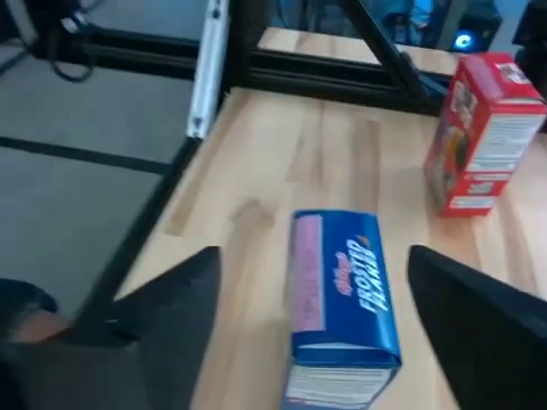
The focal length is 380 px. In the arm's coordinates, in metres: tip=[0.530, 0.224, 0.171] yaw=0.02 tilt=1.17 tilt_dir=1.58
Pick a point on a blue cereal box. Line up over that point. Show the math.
Blue cereal box: pixel (344, 365)
Where the gripper would land: (317, 331)
Error right in the image: about 0.010 m
Error up in the image: about -0.009 m
Image right, in the arm's axes = (cos(yaw), sin(yaw)) = (cos(0.02), sin(0.02)) = (1.000, 0.020)
Image up, in the arm's axes = (-sin(yaw), cos(yaw)) = (-0.020, 1.000)
Move = error right * image right + error up * image up = 0.010 * (1.000, 0.020) + (-0.009) * (-0.020, 1.000) = (0.010, -0.009) m
Goal = tip + move = (0.530, 0.224) + (0.010, -0.009) = (0.540, 0.215) m
Length of the move = sqrt(0.010^2 + (-0.009)^2) = 0.013 m
Already lined up (within 0.02 m)? 0.013 < 0.02, so yes
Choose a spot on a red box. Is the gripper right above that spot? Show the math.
Red box: pixel (494, 113)
Where the gripper would land: (317, 331)
Error right in the image: about 0.130 m
Error up in the image: about 0.161 m
Image right, in the arm's axes = (cos(yaw), sin(yaw)) = (cos(0.02), sin(0.02)) = (1.000, 0.020)
Image up, in the arm's axes = (-sin(yaw), cos(yaw)) = (-0.020, 1.000)
Move = error right * image right + error up * image up = 0.130 * (1.000, 0.020) + 0.161 * (-0.020, 1.000) = (0.127, 0.164) m
Goal = tip + move = (0.530, 0.224) + (0.127, 0.164) = (0.657, 0.388) m
Length of the move = sqrt(0.127^2 + 0.164^2) = 0.207 m
Lined up (within 0.02 m)? 0.207 >= 0.02, so no
